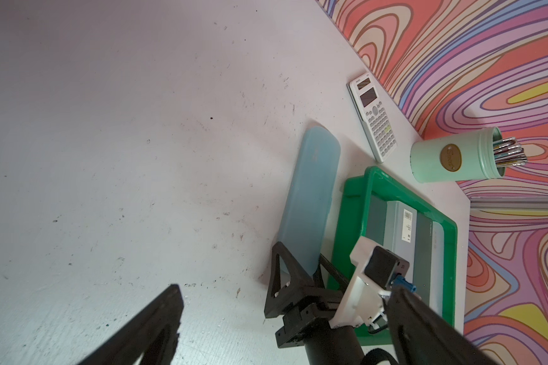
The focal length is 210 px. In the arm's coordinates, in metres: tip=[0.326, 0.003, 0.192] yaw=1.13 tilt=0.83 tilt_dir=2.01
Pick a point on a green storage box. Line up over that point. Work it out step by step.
Green storage box: pixel (354, 198)
Where the gripper would land: (193, 243)
Gap right in the image ≈ 0.244 m
Gap up in the image ≈ 0.051 m
Image right, in the arm's axes = (cos(yaw), sin(yaw)) = (cos(1.13), sin(1.13)) = (0.427, 0.904)
Image up, in the arm's axes = (-sin(yaw), cos(yaw)) = (-0.904, 0.427)
Move = gap right × image right + gap up × image up = 0.244 × (0.427, 0.904) + 0.051 × (-0.904, 0.427) = (0.058, 0.242) m
Target = tip + move = (0.326, 0.003) + (0.058, 0.242) = (0.384, 0.245) m
Length of the move = √(0.058² + 0.242²) = 0.249 m
Lined up before the move (within 0.02 m)? 0.249 ≥ 0.02, so no
